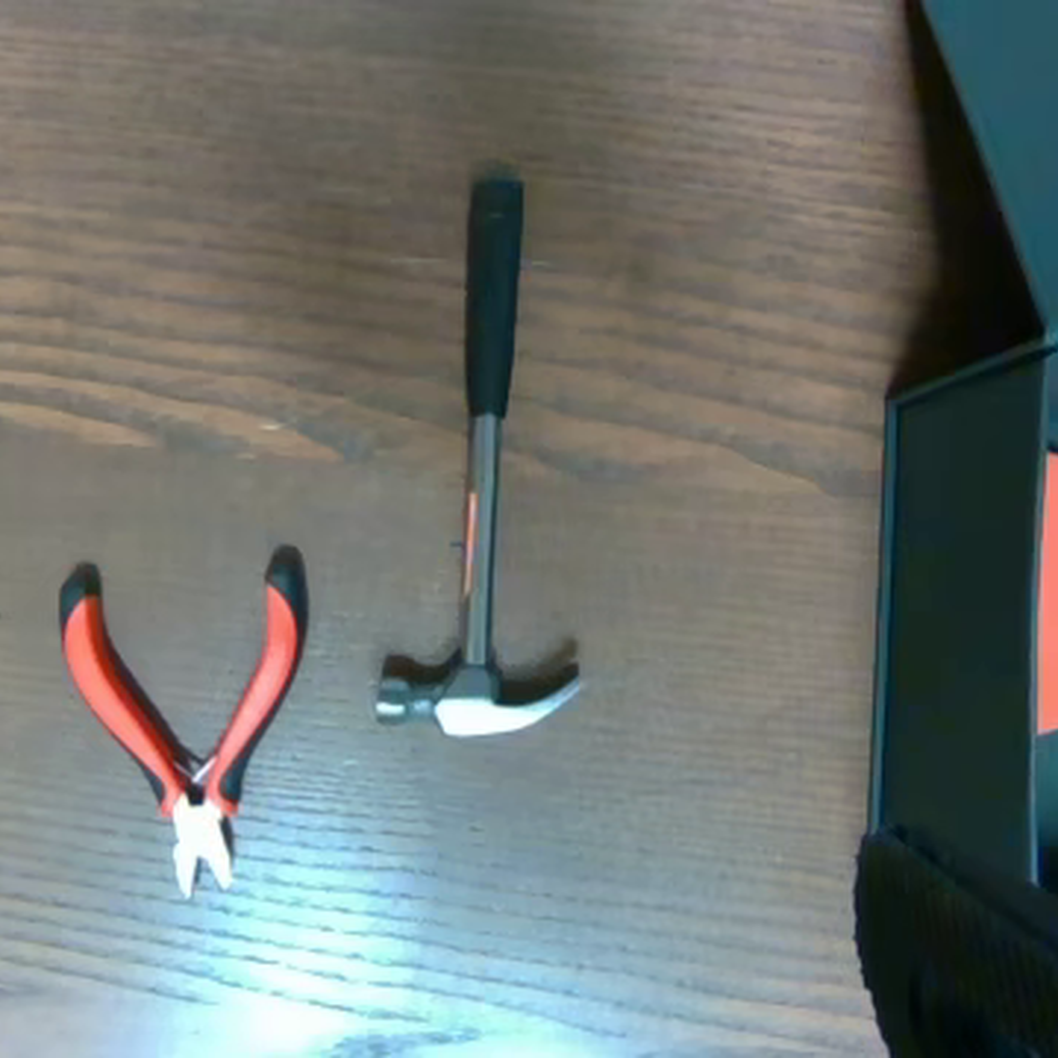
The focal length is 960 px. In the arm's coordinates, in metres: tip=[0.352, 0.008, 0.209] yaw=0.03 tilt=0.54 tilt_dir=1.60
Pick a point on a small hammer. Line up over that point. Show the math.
Small hammer: pixel (454, 695)
Spot straight below the gripper: (388, 690)
Error right in the image ≈ 0.021 m
Error up in the image ≈ -0.001 m
Image right, in the arm's axes = (cos(yaw), sin(yaw)) = (cos(0.03), sin(0.03)) = (1.000, 0.030)
Image up, in the arm's axes = (-sin(yaw), cos(yaw)) = (-0.030, 1.000)
Move = error right × image right + error up × image up = 0.021 × (1.000, 0.030) + (-0.001) × (-0.030, 1.000) = (0.021, 0.000) m
Target = tip + move = (0.352, 0.008) + (0.021, 0.000) = (0.373, 0.008) m
Length of the move = √(0.021² + 0.000²) = 0.021 m
Lined up to begin with (within 0.02 m)? 0.021 ≥ 0.02, so no
